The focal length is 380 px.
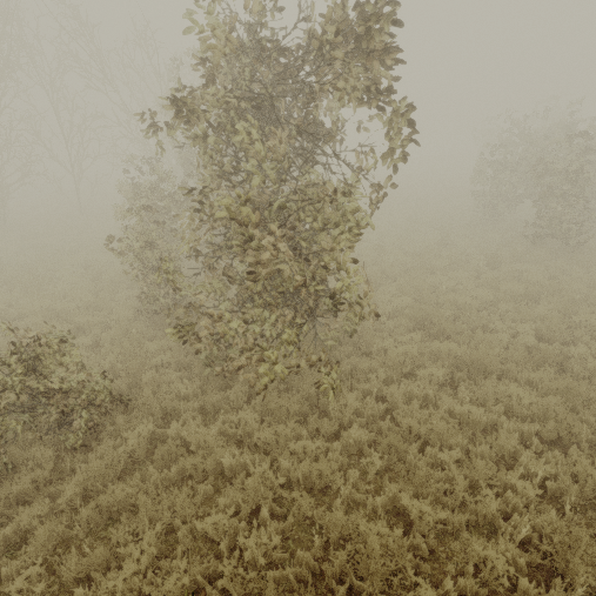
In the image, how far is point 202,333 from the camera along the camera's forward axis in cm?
599

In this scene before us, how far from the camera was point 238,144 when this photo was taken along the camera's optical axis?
599cm

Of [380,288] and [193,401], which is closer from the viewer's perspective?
[193,401]

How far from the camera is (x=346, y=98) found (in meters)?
7.13

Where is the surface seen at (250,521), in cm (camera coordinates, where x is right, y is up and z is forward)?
(-66, -315, 533)

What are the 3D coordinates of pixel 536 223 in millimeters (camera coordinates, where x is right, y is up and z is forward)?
(9671, 3007, 15243)

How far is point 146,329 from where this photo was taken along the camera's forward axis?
33.9ft

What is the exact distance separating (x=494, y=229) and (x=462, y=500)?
15.1 meters

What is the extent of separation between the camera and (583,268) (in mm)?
13252

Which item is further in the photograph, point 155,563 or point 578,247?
point 578,247

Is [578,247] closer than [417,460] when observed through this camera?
No

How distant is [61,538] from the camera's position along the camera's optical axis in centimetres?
513

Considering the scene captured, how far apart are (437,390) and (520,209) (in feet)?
58.9

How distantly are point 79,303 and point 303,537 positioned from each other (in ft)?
31.7

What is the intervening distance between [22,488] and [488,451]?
708cm

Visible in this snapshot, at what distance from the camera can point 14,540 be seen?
5.12m

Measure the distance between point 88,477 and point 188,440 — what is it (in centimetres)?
148

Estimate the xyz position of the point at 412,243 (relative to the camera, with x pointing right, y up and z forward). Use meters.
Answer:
(5.09, 2.42, 16.80)

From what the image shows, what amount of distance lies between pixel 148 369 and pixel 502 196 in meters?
19.3

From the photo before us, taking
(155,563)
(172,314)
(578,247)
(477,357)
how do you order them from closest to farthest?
(155,563) < (477,357) < (172,314) < (578,247)

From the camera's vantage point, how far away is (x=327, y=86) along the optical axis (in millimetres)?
4259

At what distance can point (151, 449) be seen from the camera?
6.59 m

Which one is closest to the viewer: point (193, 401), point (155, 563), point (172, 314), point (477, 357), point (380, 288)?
point (155, 563)
